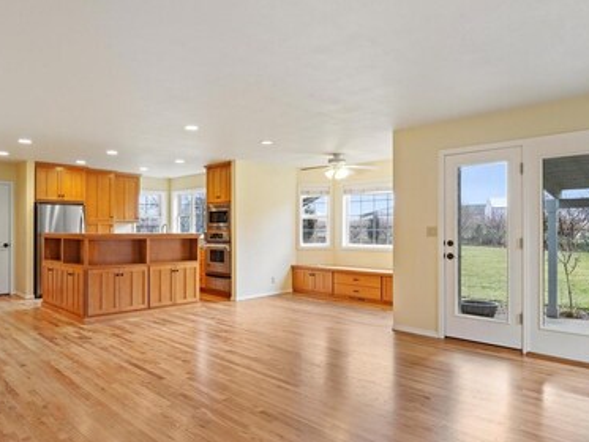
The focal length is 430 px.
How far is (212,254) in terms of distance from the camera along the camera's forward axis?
26.6 feet

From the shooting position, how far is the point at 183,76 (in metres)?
3.42

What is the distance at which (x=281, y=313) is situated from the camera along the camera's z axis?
6.41 m

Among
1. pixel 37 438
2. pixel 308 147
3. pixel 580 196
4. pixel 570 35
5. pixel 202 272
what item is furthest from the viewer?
pixel 202 272

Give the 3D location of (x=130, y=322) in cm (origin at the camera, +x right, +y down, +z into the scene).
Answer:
(-219, 135, 550)

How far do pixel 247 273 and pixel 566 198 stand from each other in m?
5.00

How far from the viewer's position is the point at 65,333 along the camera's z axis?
4.83m

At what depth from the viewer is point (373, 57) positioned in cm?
318

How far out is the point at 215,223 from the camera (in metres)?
8.01

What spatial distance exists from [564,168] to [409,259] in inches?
71.7

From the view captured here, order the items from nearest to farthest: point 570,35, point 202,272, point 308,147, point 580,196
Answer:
1. point 570,35
2. point 580,196
3. point 308,147
4. point 202,272

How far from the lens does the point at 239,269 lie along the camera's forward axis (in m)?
7.65

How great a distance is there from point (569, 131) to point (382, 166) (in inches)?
144

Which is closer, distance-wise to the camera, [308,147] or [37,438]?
[37,438]

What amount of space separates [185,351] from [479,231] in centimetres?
338

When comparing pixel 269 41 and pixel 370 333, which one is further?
pixel 370 333

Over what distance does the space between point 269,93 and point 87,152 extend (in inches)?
164

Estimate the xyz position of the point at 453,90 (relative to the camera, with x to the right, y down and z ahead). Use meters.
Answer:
(1.38, -1.14, 3.97)

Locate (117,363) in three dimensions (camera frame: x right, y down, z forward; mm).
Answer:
(-1641, 1319, 3805)

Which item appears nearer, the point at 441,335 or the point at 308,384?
the point at 308,384

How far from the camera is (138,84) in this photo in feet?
11.8

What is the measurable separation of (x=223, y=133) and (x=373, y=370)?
3.34m

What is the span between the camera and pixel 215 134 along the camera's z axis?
5560 mm
